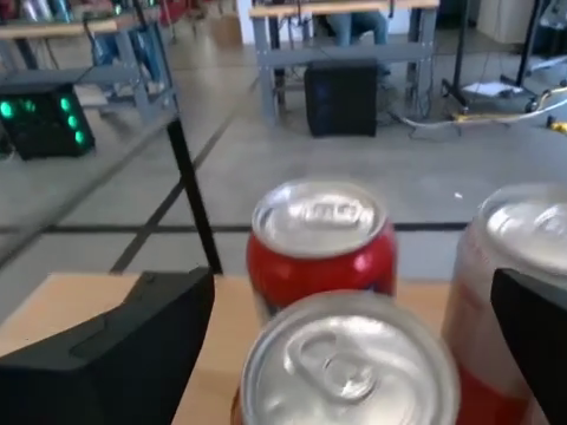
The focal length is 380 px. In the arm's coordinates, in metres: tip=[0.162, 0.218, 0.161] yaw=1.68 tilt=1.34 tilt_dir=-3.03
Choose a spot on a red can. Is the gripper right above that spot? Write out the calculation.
Red can: pixel (323, 242)
Going straight down, the gripper lands at: (349, 313)
Offset right in the picture ≈ -0.007 m
Offset up in the picture ≈ 0.034 m
Picture right, in the arm's axes = (cos(yaw), sin(yaw)) = (cos(1.68), sin(1.68)) = (-0.109, 0.994)
Picture up, in the arm's axes = (-sin(yaw), cos(yaw)) = (-0.994, -0.109)
Move = offset right * picture right + offset up * picture up = -0.007 * (-0.109, 0.994) + 0.034 * (-0.994, -0.109) = (-0.033, -0.011) m
New position = tip + move = (0.162, 0.218) + (-0.033, -0.011) = (0.129, 0.207) m
Distance to move = sqrt((-0.033)^2 + (-0.011)^2) = 0.035 m
Lined up (within 0.02 m)? 0.035 >= 0.02, so no
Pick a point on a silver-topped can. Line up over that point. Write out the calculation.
Silver-topped can: pixel (347, 353)
Going straight down, the gripper lands at: (349, 313)
Offset right in the picture ≈ -0.001 m
Offset up in the picture ≈ -0.012 m
Picture right, in the arm's axes = (cos(yaw), sin(yaw)) = (cos(1.68), sin(1.68)) = (-0.109, 0.994)
Picture up, in the arm's axes = (-sin(yaw), cos(yaw)) = (-0.994, -0.109)
Move = offset right * picture right + offset up * picture up = -0.001 * (-0.109, 0.994) + (-0.012) * (-0.994, -0.109) = (0.012, 0.000) m
New position = tip + move = (0.162, 0.218) + (0.012, 0.000) = (0.174, 0.218) m
Distance to move = sqrt(0.012^2 + 0.000^2) = 0.012 m
Lined up already (within 0.02 m)? 0.012 < 0.02, so yes
